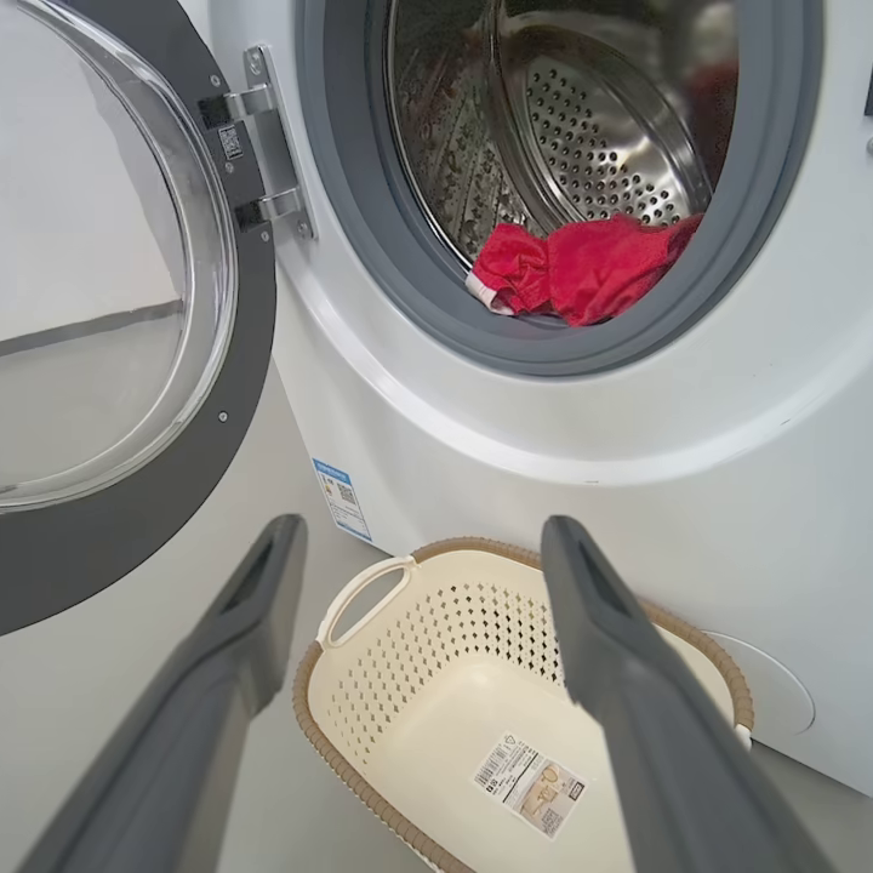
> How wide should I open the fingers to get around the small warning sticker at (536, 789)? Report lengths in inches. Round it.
2 in.
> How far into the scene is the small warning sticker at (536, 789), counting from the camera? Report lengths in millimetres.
499 mm.
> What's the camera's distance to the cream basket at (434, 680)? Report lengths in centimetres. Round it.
60 cm.
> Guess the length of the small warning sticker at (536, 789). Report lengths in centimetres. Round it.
8 cm.
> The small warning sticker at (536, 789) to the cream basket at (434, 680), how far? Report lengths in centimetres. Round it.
14 cm.
